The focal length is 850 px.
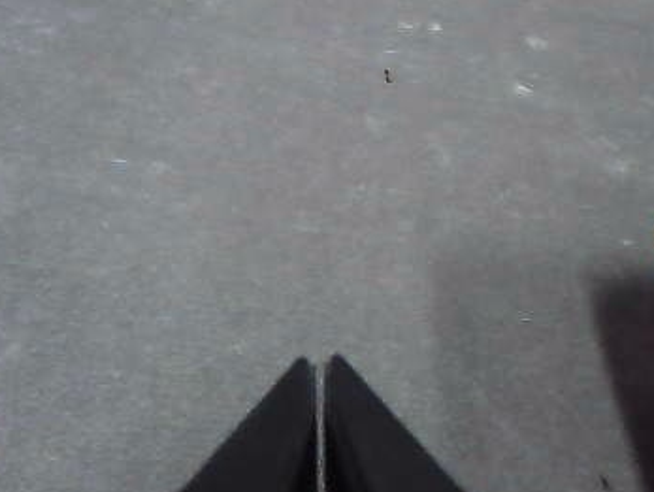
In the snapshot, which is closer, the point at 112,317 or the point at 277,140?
the point at 112,317

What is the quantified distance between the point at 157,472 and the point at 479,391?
11.1 centimetres

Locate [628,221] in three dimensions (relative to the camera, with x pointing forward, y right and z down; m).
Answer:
(0.395, 0.139, -0.011)

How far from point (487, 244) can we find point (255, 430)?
10.75 inches

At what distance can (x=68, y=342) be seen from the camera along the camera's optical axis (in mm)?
287

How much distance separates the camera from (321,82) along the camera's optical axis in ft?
1.51

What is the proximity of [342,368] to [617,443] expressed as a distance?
0.642 feet

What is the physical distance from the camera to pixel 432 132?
0.43 metres

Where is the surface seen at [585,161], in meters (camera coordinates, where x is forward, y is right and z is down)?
(0.434, 0.132, -0.043)

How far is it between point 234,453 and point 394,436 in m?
0.02

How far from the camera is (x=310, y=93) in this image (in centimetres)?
44.9

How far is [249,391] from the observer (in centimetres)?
28.2

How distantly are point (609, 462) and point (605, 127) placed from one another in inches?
9.39

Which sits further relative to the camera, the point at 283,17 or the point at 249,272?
the point at 283,17

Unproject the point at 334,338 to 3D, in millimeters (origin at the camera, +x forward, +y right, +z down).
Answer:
(308, 3, 33)

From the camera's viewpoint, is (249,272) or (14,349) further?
(249,272)

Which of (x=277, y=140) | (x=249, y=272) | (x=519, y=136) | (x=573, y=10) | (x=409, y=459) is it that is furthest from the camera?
(x=573, y=10)

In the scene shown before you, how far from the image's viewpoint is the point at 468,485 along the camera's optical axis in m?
0.27

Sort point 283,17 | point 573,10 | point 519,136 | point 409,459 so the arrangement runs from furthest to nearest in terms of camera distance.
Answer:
point 573,10
point 283,17
point 519,136
point 409,459

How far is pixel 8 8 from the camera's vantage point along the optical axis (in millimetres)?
475

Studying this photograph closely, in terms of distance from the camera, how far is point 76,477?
24.9 centimetres

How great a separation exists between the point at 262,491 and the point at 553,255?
0.29 m

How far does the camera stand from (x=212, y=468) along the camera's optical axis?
9.6 cm
